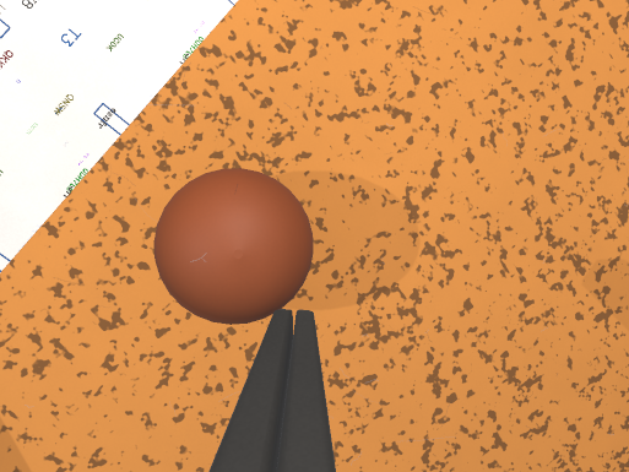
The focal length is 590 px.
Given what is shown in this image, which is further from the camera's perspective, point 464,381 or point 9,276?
point 464,381

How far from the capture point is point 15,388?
23.7cm

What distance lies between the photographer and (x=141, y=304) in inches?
9.55

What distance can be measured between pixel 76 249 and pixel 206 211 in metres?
0.074

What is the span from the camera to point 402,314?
261mm

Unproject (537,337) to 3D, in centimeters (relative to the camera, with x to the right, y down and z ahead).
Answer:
(10.4, 4.7, 27.2)

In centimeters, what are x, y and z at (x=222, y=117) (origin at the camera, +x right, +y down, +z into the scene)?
(-3.7, -4.8, 24.2)

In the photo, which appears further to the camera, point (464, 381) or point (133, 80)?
point (464, 381)

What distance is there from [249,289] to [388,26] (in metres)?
0.131

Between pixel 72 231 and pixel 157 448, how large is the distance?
9.5 cm

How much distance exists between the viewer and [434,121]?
0.257 meters

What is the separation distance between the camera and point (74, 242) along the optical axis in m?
0.237

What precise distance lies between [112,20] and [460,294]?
0.603ft

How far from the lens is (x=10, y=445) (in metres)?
0.238

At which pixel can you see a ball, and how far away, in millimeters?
(233,245), 190 millimeters

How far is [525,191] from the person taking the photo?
26.6 centimetres

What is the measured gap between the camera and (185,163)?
24.1 cm
